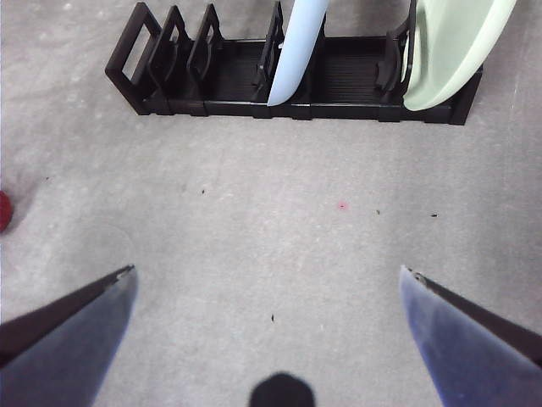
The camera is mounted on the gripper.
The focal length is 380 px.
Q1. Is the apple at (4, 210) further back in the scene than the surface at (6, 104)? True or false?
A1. False.

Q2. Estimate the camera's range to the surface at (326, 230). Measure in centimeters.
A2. That's 38.8cm.

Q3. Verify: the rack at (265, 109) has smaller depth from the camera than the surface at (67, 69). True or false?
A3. True.

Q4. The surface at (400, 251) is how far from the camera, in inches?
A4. Close to 14.4in.

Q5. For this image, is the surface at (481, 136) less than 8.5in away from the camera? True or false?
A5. False.

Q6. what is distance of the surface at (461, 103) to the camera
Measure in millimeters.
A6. It's 386mm away.

